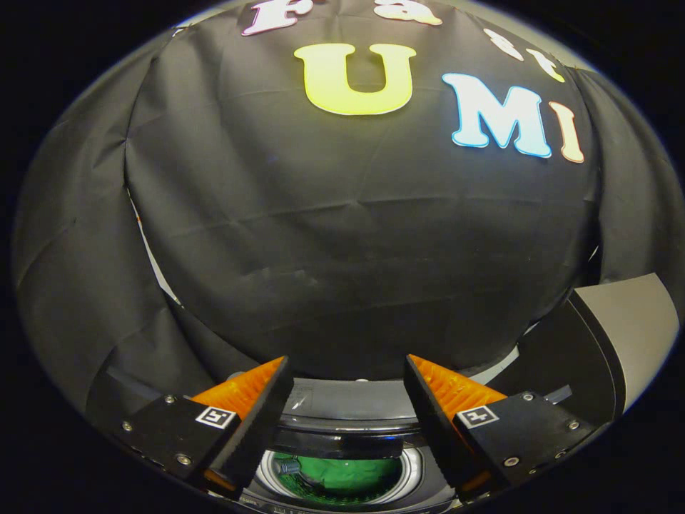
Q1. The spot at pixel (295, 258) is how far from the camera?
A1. 60.6 centimetres

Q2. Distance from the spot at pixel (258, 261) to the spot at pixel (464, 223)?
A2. 57.5 centimetres

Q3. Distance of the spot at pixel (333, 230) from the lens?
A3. 59.4 centimetres

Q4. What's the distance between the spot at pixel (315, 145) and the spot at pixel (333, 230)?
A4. 24.8 centimetres

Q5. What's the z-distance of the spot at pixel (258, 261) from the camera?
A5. 58.2 centimetres

